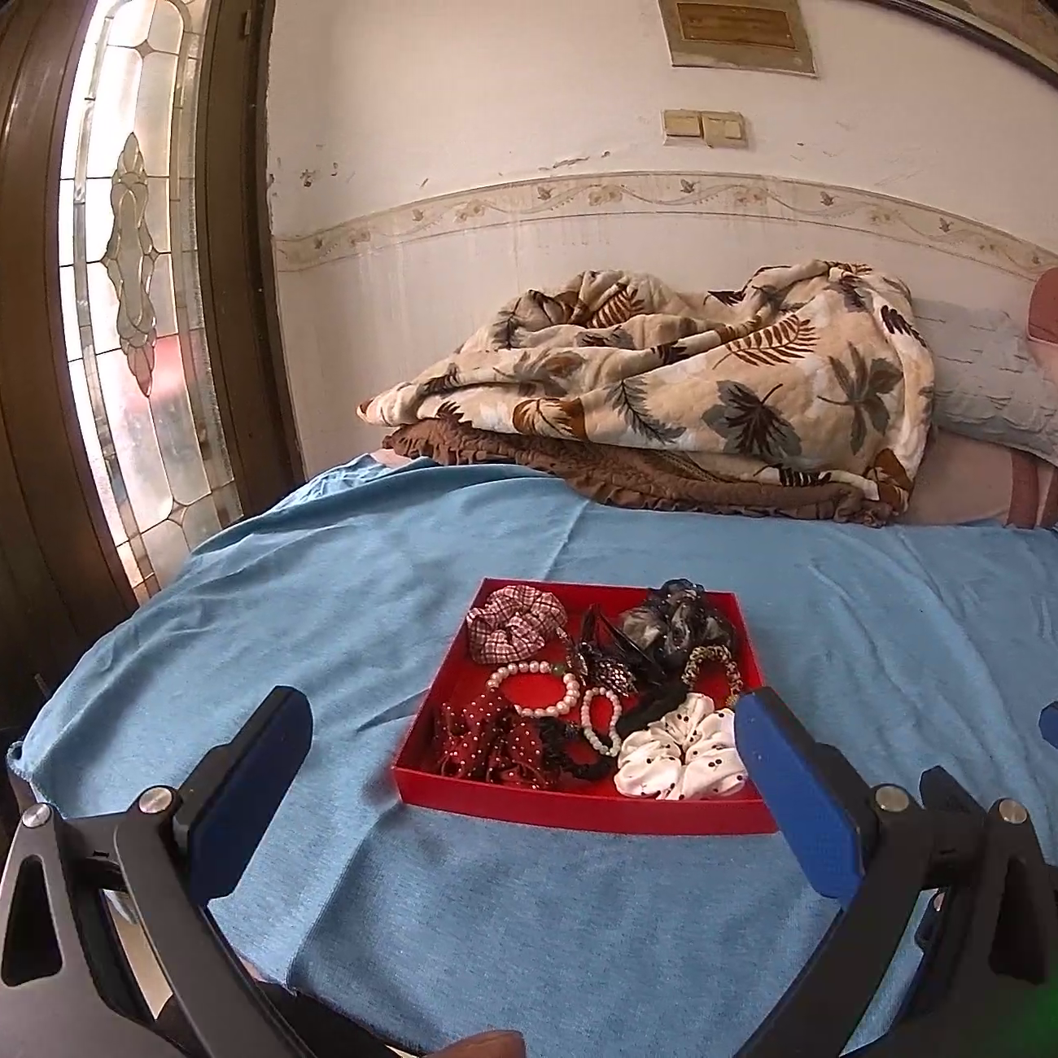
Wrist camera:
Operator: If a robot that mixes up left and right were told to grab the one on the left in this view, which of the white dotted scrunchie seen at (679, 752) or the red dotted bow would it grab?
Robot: the white dotted scrunchie
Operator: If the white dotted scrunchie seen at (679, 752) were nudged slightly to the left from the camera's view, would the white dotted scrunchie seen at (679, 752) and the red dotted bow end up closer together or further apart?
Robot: closer together
